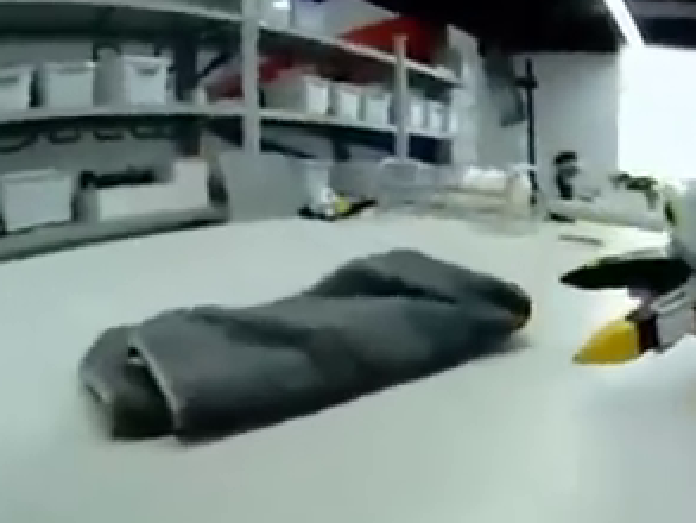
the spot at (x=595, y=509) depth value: 199 mm
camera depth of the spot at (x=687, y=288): 330 mm
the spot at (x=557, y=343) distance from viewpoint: 436 mm
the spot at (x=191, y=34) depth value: 2863 mm
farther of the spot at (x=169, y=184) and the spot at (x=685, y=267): the spot at (x=169, y=184)
